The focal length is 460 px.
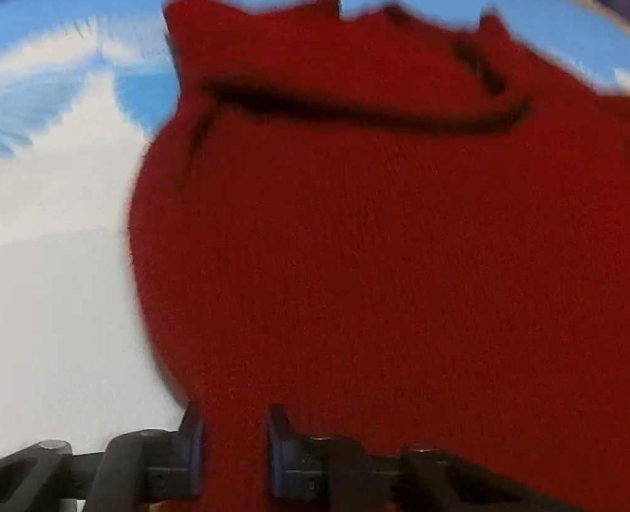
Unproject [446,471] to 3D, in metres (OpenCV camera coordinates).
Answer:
(0.029, 0.044, 0.086)

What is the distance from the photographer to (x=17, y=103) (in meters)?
0.311

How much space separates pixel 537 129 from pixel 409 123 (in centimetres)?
13.6

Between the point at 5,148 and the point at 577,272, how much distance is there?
38.5cm

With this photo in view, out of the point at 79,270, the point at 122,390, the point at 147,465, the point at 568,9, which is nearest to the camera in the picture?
the point at 147,465

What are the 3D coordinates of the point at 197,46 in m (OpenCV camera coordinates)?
(-0.088, -0.170, 0.337)

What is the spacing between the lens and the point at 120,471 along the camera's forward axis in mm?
74

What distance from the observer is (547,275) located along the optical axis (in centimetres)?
23.8

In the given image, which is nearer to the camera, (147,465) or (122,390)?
(147,465)

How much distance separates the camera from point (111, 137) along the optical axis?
29.0cm

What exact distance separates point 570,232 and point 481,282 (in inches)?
3.90

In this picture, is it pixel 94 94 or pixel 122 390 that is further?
pixel 94 94

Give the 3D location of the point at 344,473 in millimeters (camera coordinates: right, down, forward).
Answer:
(7, 42, 83)

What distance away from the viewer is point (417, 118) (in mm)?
319

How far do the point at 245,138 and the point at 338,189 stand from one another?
0.066m

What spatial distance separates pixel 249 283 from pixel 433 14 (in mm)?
578

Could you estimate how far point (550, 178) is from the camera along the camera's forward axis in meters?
0.309

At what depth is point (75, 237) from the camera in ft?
0.746

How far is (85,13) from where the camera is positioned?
0.459 meters

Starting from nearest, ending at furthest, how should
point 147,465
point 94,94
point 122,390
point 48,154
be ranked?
point 147,465
point 122,390
point 48,154
point 94,94

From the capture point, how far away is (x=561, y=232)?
0.268 metres

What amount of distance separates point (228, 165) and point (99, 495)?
0.206m
